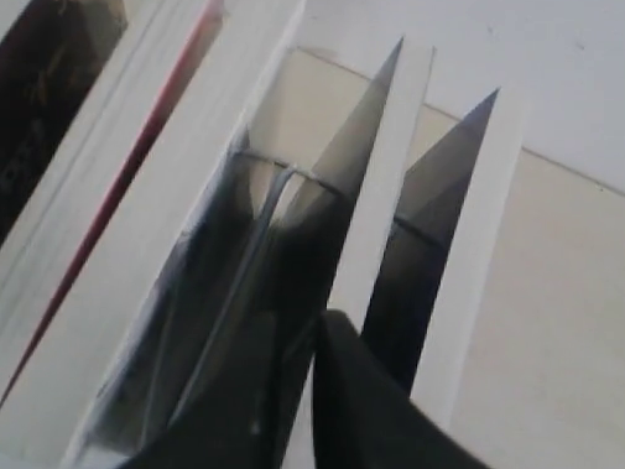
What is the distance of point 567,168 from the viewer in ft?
1.417

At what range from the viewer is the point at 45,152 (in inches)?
8.20

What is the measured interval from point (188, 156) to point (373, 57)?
0.278 m

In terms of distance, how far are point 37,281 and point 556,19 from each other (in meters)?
0.293

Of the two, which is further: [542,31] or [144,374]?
[542,31]

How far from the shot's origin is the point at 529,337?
38.7cm

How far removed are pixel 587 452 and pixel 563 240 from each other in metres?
0.130

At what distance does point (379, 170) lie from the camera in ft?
0.532

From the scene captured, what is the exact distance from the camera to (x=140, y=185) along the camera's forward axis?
15.2cm

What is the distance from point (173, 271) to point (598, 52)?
0.915 ft

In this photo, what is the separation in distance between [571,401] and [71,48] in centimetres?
33.7

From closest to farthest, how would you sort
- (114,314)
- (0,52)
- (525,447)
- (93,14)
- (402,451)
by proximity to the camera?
(402,451) < (114,314) < (0,52) < (93,14) < (525,447)

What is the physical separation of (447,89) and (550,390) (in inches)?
7.86

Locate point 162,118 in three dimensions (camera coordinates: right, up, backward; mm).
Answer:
(-41, 32, -165)

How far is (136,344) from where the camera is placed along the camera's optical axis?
15.3cm

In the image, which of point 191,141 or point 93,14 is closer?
point 191,141

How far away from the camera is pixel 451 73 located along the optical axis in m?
0.392

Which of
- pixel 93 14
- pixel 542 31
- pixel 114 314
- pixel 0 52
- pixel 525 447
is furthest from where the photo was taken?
pixel 525 447

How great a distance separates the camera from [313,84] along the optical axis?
1.374 feet

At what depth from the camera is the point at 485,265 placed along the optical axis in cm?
16.6

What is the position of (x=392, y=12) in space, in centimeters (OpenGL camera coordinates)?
(4.9, 13.4, -36.4)

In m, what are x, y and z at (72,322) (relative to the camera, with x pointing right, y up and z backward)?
(-0.053, -0.019, -0.137)

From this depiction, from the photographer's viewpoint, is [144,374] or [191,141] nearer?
[191,141]
